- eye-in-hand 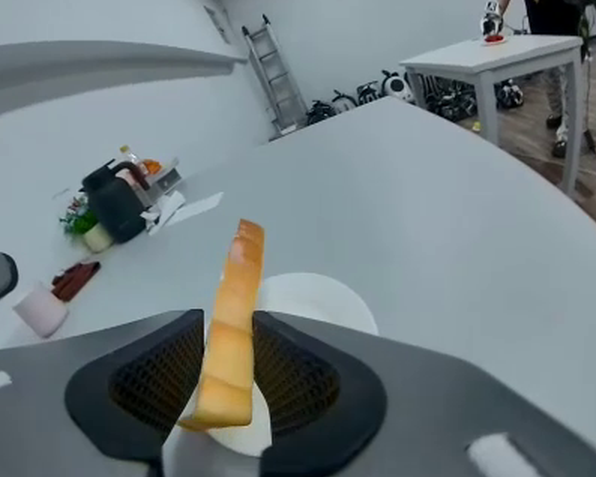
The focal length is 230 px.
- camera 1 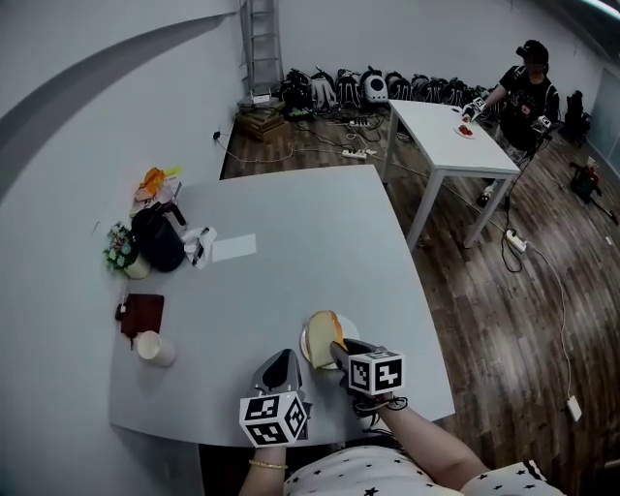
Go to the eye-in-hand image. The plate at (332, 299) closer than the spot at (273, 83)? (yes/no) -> yes
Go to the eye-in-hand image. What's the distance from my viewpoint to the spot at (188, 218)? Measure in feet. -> approx. 1.6 feet
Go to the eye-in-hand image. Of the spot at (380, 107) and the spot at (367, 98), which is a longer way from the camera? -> the spot at (367, 98)
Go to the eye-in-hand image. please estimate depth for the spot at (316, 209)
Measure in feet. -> approx. 1.1 feet
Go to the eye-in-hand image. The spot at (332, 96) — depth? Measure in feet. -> approx. 9.4 feet
